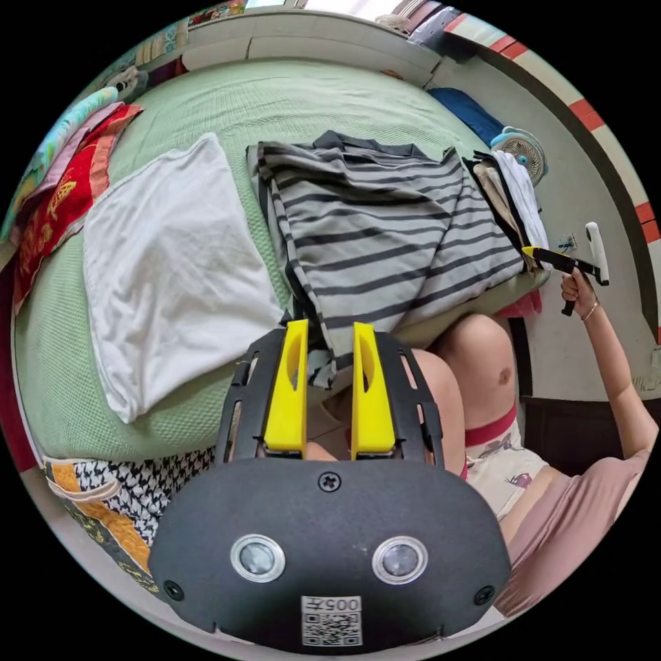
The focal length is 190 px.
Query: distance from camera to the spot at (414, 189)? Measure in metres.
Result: 0.341 m
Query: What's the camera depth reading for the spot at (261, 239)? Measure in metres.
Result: 0.257 m
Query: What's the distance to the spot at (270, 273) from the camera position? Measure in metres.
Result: 0.264 m
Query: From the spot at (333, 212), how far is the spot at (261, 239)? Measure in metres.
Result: 0.119 m
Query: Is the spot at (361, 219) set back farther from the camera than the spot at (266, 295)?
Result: yes
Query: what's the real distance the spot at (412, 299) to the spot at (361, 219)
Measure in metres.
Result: 0.156 m
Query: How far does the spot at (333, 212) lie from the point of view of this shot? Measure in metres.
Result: 0.268 m
